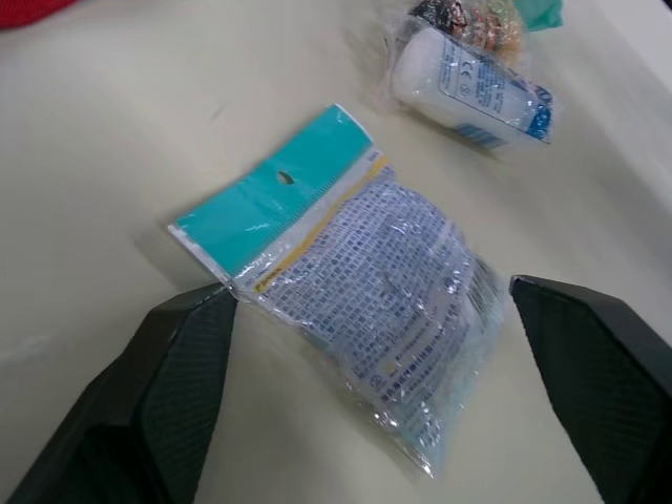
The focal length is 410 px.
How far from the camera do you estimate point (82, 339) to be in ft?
0.249

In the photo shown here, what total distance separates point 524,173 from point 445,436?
0.409ft

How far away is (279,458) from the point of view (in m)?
0.087

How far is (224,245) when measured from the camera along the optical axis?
0.319ft

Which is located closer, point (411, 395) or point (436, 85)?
point (411, 395)

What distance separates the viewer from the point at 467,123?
157mm

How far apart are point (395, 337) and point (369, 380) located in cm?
1.3

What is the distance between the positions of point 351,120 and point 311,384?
0.276ft

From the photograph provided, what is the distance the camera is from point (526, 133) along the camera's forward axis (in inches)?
6.43

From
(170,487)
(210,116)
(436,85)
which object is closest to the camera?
(170,487)

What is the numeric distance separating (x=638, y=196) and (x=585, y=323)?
204 millimetres

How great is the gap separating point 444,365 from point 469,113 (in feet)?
0.312

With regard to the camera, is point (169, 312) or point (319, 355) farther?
point (319, 355)

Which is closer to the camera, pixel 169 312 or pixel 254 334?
pixel 169 312

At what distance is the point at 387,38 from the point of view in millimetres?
155

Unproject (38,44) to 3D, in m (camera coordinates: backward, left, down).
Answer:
(-0.095, 0.071, -0.050)

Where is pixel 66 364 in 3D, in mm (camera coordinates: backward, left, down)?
(-73, 49, 20)

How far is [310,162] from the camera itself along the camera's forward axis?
0.119 m

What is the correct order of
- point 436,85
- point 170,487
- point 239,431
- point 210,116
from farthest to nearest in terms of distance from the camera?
point 436,85, point 210,116, point 239,431, point 170,487

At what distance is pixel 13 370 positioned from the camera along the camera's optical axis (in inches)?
2.76

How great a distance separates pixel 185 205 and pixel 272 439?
0.057 metres

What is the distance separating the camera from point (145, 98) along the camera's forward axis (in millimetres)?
103

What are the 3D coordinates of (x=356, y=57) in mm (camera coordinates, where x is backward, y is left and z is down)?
(-151, -7, -74)
